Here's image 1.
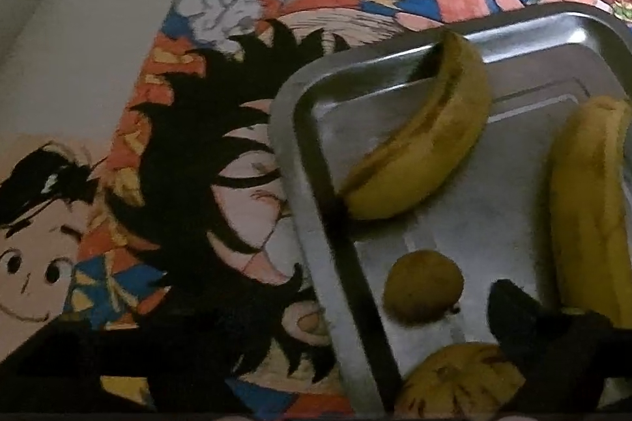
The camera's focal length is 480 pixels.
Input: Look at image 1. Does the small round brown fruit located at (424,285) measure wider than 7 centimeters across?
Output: no
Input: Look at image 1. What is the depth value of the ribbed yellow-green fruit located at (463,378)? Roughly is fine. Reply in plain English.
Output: Somewhere near 14 centimeters.
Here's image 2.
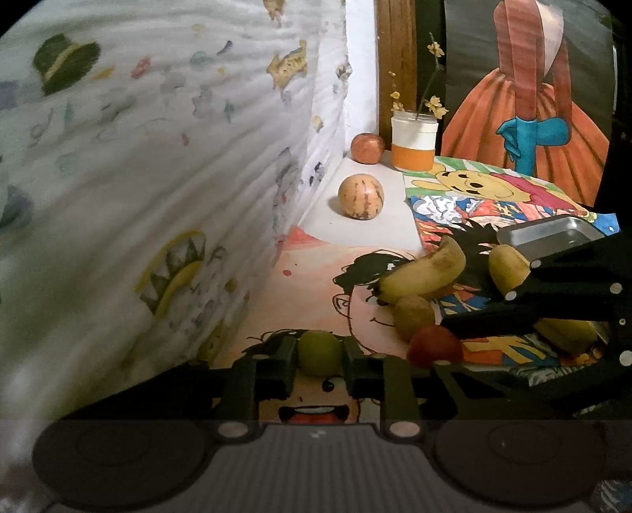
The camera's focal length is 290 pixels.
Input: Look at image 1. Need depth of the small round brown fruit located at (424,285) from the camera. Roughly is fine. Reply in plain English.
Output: Roughly 18 centimeters.
